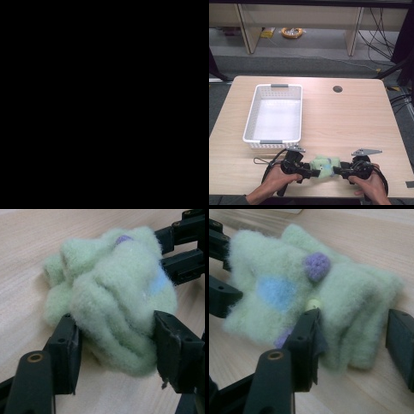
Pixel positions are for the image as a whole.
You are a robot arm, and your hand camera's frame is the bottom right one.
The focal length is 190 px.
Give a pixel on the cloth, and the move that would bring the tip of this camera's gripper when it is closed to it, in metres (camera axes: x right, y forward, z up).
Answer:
(306, 299), offset (-0.027, -0.012, 0.013)

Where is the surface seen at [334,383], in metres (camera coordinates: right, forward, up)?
(0.014, 0.111, -0.043)

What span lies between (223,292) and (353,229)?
11.6 centimetres

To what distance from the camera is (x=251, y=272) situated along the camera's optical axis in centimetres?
12.6

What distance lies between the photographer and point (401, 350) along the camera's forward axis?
7.4cm

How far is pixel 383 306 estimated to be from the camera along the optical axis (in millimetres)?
90

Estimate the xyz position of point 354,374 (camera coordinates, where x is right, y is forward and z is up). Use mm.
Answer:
(25, 107, -37)

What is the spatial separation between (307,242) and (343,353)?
0.256 ft

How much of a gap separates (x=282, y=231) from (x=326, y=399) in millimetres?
183

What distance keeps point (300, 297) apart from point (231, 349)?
0.336ft

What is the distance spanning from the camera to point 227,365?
0.539 feet

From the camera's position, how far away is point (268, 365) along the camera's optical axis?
0.204 feet

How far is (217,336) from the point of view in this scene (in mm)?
189

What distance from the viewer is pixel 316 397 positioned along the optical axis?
0.113 metres

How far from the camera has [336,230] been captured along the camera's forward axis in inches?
6.71

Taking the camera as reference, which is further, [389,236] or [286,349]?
[389,236]

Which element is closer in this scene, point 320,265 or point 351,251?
point 320,265

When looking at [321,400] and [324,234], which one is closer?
[321,400]
